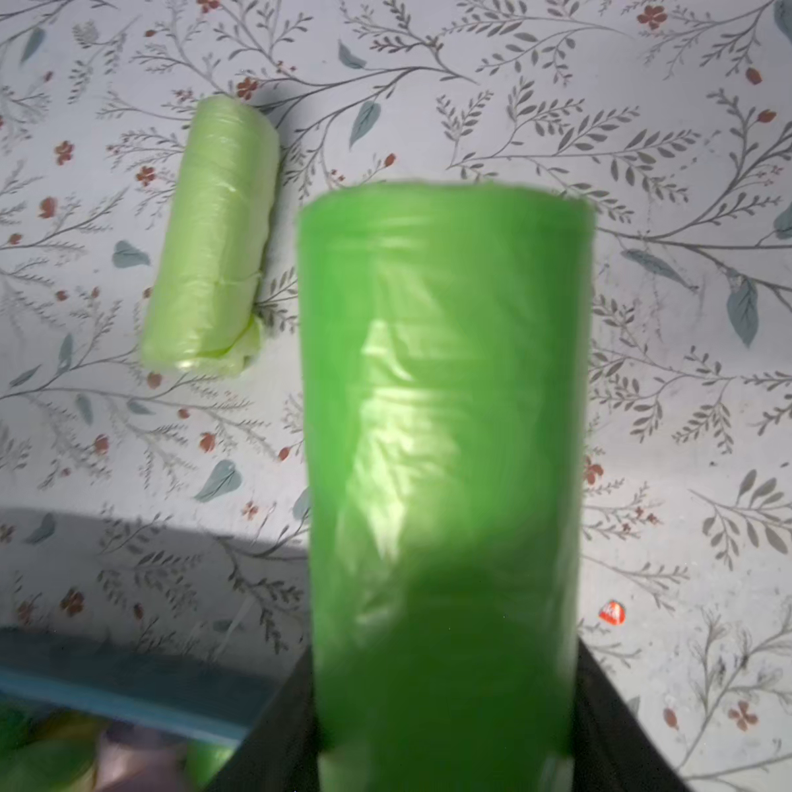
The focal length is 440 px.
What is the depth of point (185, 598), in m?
0.266
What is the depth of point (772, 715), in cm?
21.0
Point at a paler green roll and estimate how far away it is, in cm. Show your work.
Pixel: (201, 334)
Opposite edges: (195, 371), (248, 106)
Size in the image = sqrt((248 - 195)^2 + (371 - 106)^2) = 270 px
Physical size: about 14.0 cm
Depth = focal length * physical size / size in the image = 440 * 14.0 / 270 = 22.8 cm
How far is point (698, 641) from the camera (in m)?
0.218
